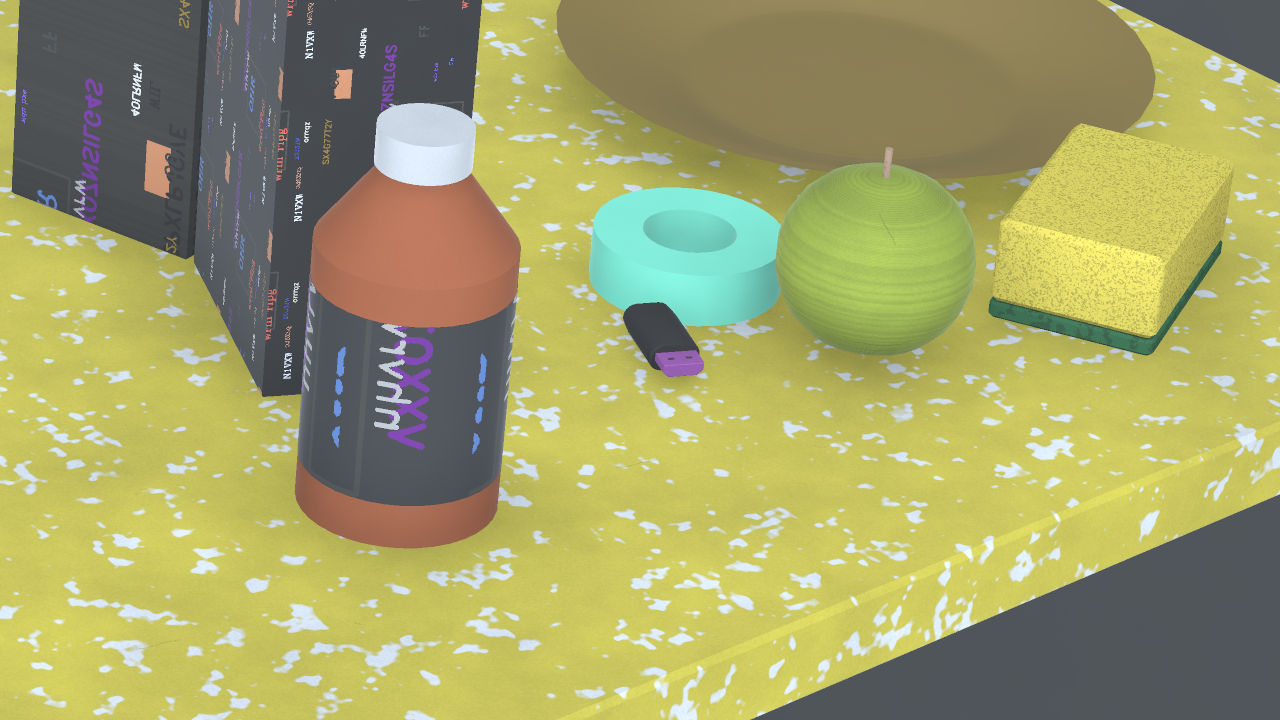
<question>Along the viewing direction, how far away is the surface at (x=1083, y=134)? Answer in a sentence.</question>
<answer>The surface at (x=1083, y=134) has a depth from the camera of 188cm.</answer>
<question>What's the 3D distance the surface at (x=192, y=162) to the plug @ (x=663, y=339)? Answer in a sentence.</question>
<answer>The plug @ (x=663, y=339) lies at a distance from the surface at (x=192, y=162) of about 17cm.</answer>
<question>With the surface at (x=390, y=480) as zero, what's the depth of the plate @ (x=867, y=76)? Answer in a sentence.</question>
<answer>From the viewpoint, the plate @ (x=867, y=76) is farther than the surface at (x=390, y=480) by approximately 34cm.</answer>
